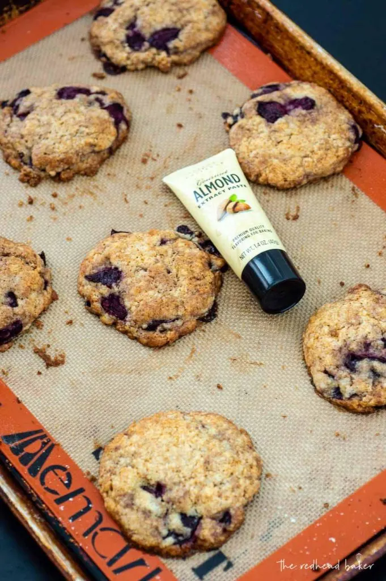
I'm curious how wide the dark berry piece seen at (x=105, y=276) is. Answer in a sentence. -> The dark berry piece seen at (x=105, y=276) is approximately 0.5 inches in width.
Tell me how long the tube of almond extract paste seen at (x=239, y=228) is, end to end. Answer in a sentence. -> The real-world length of the tube of almond extract paste seen at (x=239, y=228) comes to approximately 3.7 inches.
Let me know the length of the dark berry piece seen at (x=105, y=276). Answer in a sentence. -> The actual length of the dark berry piece seen at (x=105, y=276) is close to 0.8 inches.
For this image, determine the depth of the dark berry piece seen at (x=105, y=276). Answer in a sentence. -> The depth of the dark berry piece seen at (x=105, y=276) is 22.5 inches.
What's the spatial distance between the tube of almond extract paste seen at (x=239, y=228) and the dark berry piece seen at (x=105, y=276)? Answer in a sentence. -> Taking depth into account, the tube of almond extract paste seen at (x=239, y=228) and the dark berry piece seen at (x=105, y=276) are 3.1 inches apart.
